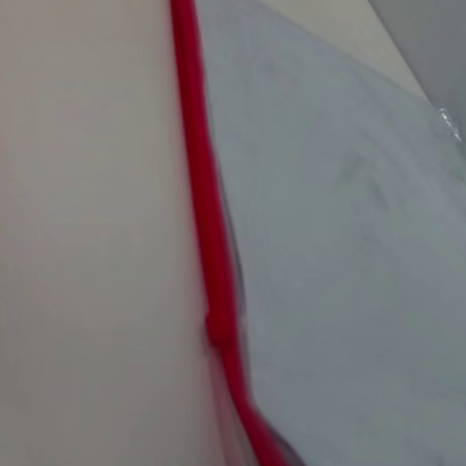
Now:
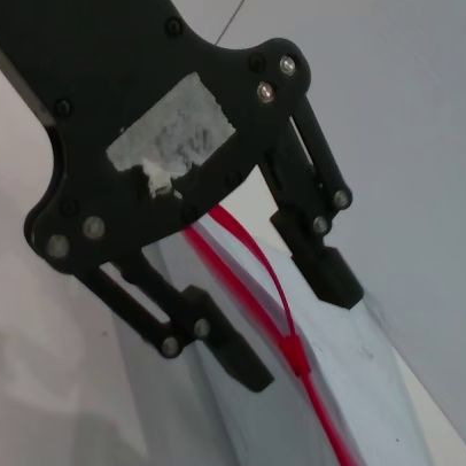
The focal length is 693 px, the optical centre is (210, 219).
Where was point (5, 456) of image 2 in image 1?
[140, 143]
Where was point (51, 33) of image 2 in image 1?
out of view
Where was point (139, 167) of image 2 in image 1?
out of view
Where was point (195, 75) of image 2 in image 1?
out of view
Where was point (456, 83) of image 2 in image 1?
out of view
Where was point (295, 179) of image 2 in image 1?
out of view
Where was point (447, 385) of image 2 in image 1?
out of view
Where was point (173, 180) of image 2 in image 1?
out of view
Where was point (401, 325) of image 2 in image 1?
out of view
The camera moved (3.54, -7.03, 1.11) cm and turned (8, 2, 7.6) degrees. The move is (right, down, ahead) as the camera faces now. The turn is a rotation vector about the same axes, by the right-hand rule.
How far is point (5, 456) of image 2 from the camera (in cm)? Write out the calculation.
Match in image 1: (140, 143)
Lens distortion: small
With the camera's turn undone = (140, 143) rotated by (-8, -2, -7.6) degrees = (113, 251)
Disparity in y = 251 - 456 = -205 px
Pixels from centre = 251 - 219 = 32 px
Depth = (focal length * move down - pixels from centre * move ahead) / disparity = (693 * (-7.03) - 32 * 1.11) / (-205) = (-4871.79 - 35.52) / (-205) = -4907.31 / (-205) = 23.9 cm
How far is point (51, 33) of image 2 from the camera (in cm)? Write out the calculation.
Match in image 1: out of view, so can't triangulate
Depth by eye ~ 13.3 cm
